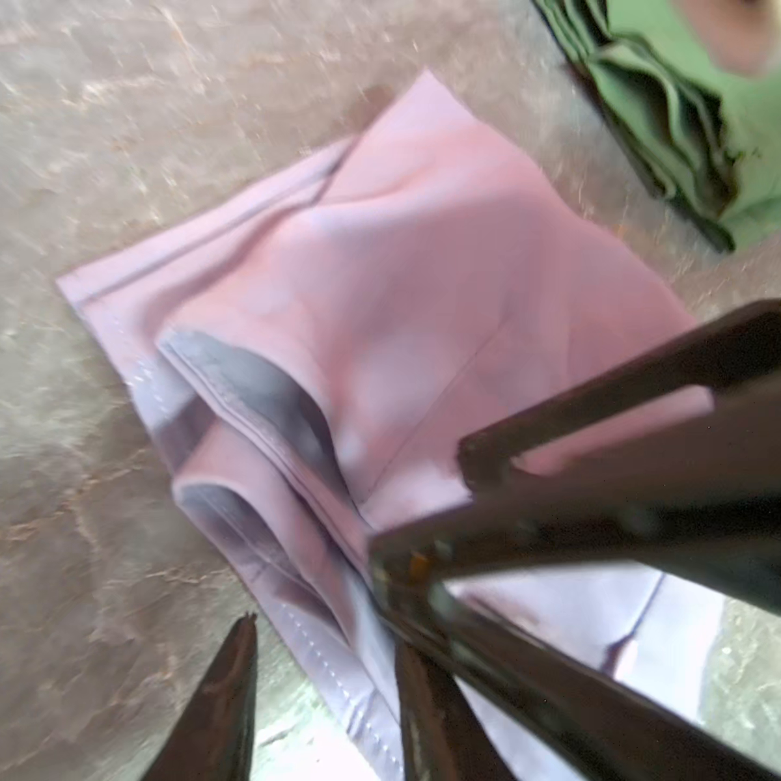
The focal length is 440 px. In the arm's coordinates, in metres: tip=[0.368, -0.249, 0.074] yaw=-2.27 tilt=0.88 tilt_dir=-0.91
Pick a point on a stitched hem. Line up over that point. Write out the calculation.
Stitched hem: at (339, 665)
Going straight down, the gripper lands at: (286, 614)
Error right in the image ≈ 0.018 m
Error up in the image ≈ -0.015 m
Image right, in the arm's axes = (cos(yaw), sin(yaw)) = (cos(-2.27), sin(-2.27)) = (-0.644, -0.765)
Image up, in the arm's axes = (-sin(yaw), cos(yaw)) = (0.765, -0.644)
Move = error right · image right + error up · image up = 0.018 · (-0.644, -0.765) + (-0.015) · (0.765, -0.644) = (-0.023, -0.004) m
Goal = tip + move = (0.368, -0.249) + (-0.023, -0.004) = (0.345, -0.253) m
Distance to move = √((-0.023)² + (-0.004)²) = 0.023 m
Lined up before the move (within 0.02 m)? 0.023 ≥ 0.02, so no
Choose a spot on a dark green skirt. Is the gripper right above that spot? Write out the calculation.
Dark green skirt: at (762, 135)
Going straight down, the gripper lands at: (286, 614)
Error right in the image ≈ 0.274 m
Error up in the image ≈ 0.238 m
Image right, in the arm's axes = (cos(yaw), sin(yaw)) = (cos(-2.27), sin(-2.27)) = (-0.644, -0.765)
Image up, in the arm's axes = (-sin(yaw), cos(yaw)) = (0.765, -0.644)
Move = error right · image right + error up · image up = 0.274 · (-0.644, -0.765) + 0.238 · (0.765, -0.644) = (0.006, -0.363) m
Goal = tip + move = (0.368, -0.249) + (0.006, -0.363) = (0.374, -0.612) m
Distance to move = √(0.006² + (-0.363)²) = 0.363 m
Lined up (within 0.02 m)? 0.363 ≥ 0.02, so no
